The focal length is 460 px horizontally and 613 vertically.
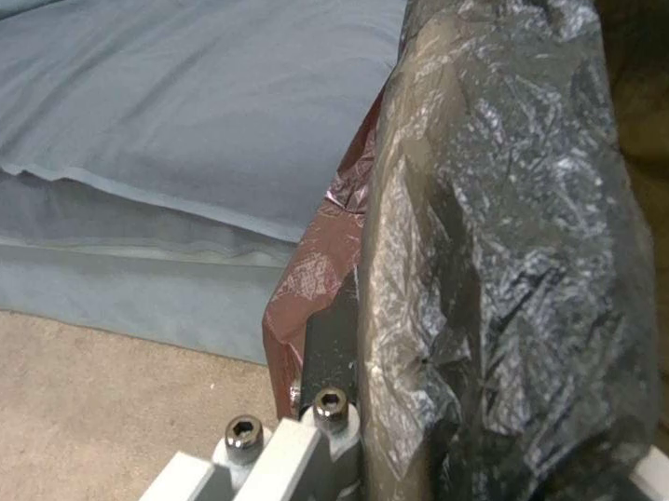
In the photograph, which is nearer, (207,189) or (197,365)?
(207,189)

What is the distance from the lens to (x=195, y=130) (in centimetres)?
44.2

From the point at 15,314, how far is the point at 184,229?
61.3 cm

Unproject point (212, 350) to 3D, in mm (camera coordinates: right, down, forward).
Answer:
(-180, 112, 673)

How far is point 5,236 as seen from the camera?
2.035 ft

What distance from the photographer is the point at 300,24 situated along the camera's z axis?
0.54 metres

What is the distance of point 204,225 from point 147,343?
348mm

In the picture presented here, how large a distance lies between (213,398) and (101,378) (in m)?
0.21

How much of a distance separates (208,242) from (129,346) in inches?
14.07

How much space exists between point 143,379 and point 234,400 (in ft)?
0.55

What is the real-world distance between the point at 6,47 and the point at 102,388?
1.633ft

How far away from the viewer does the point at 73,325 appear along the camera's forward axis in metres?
0.80

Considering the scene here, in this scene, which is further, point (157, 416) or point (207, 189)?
point (157, 416)

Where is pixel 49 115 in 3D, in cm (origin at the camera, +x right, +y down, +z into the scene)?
(-35.1, -12.5, 56.1)

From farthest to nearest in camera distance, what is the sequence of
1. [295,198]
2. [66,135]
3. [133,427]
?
[133,427] > [66,135] > [295,198]

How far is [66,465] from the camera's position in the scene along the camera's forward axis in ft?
2.06

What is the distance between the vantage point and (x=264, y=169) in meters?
0.41

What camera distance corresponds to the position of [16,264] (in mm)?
738

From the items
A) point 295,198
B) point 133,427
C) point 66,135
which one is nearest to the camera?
point 295,198

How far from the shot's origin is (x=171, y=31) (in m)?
0.64

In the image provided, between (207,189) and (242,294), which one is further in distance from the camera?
(242,294)

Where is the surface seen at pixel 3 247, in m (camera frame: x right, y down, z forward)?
(-0.529, -0.004, 0.722)

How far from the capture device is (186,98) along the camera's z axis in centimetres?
49.2
